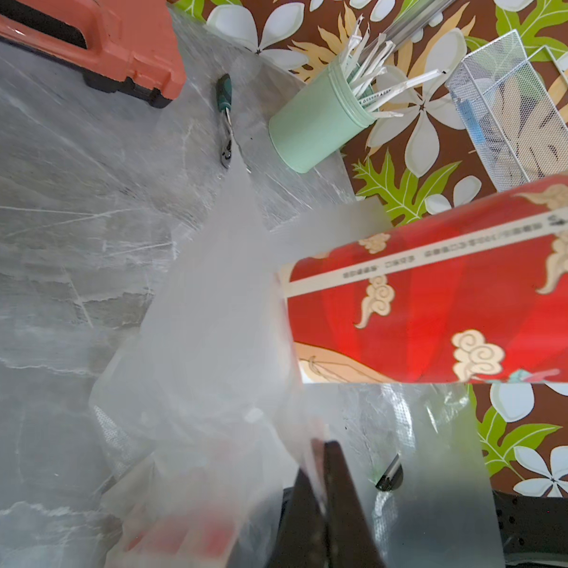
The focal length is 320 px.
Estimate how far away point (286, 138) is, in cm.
52.6
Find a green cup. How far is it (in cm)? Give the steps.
Pixel: (324, 117)
Edge pixels: (276, 149), (351, 93)
Apparent size = sqrt((351 - 276)^2 + (149 - 93)^2) = 94 px
Real size ≈ 14.9 cm
Depth = focal length * real size / apparent size = 320 * 14.9 / 94 = 50.7 cm
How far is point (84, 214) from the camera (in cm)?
28.6
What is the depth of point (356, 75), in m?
0.514
